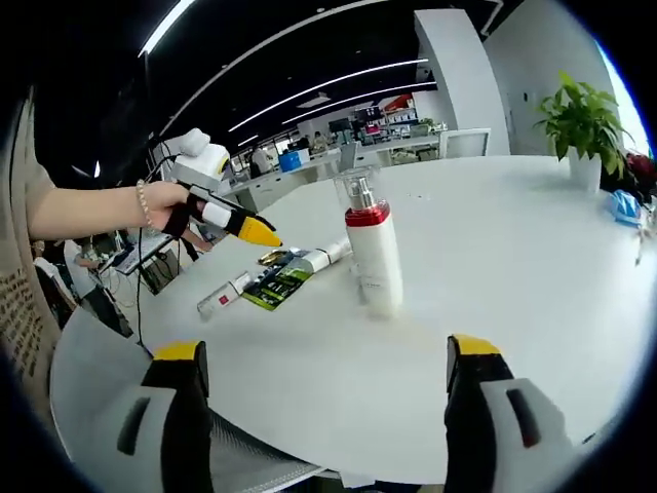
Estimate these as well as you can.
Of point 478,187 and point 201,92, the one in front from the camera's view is point 478,187.
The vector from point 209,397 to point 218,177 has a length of 28.8 centimeters.
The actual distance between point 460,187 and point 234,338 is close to 64.9 centimeters.
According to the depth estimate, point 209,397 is 18.2 centimeters from the camera.
